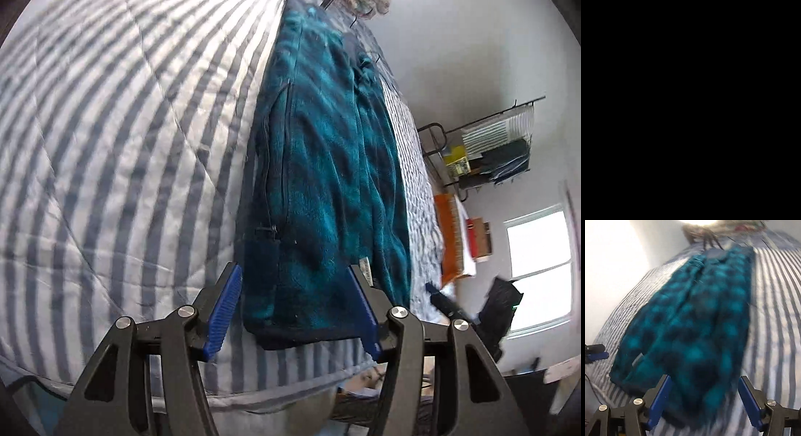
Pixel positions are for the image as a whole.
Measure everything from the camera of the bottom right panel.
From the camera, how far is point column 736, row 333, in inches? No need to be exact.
7 inches
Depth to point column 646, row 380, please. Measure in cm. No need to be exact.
18 centimetres
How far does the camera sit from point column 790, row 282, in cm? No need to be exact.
24 centimetres
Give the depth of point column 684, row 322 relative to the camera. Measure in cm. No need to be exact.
23 centimetres
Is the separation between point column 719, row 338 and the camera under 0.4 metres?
yes
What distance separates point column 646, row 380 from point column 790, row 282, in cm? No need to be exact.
38 centimetres
